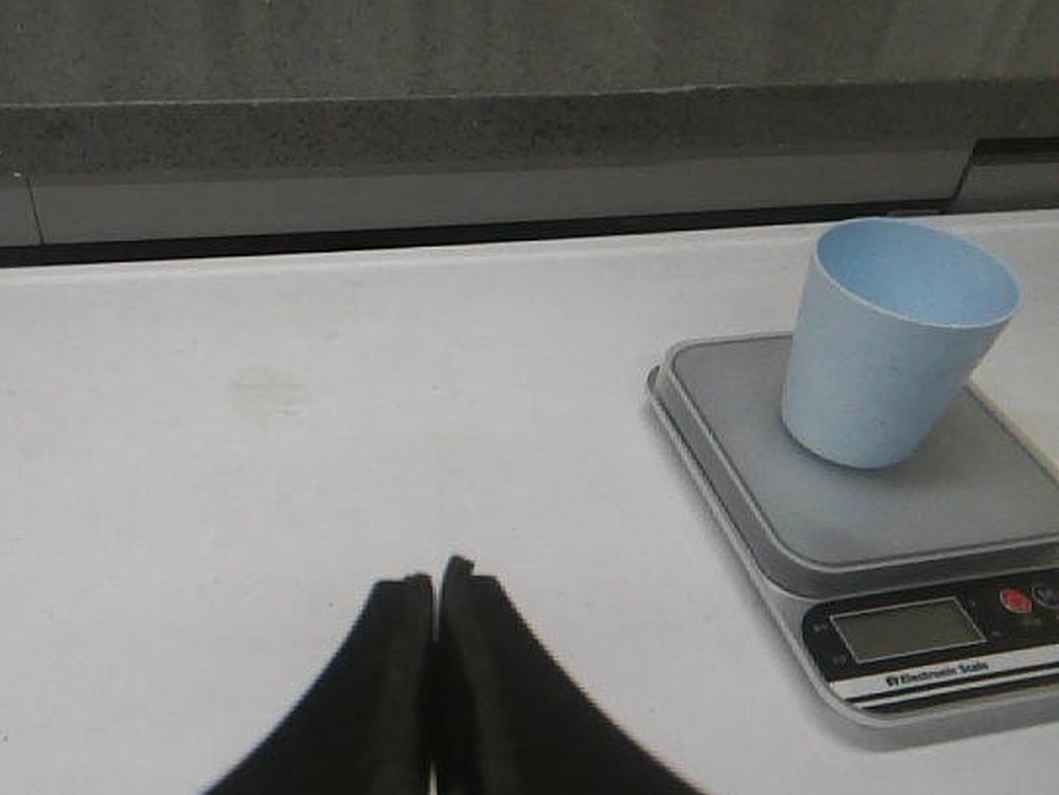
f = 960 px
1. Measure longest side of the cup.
10.1cm
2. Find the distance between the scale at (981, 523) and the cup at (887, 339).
9.5cm
